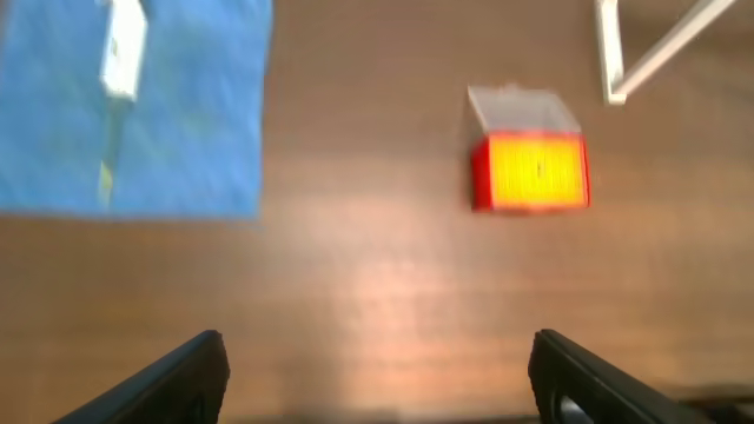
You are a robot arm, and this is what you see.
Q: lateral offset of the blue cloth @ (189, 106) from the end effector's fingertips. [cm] left by 23.7
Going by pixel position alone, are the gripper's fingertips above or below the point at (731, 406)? above
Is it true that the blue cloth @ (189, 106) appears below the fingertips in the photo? no
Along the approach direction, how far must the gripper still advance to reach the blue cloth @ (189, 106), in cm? 37.1
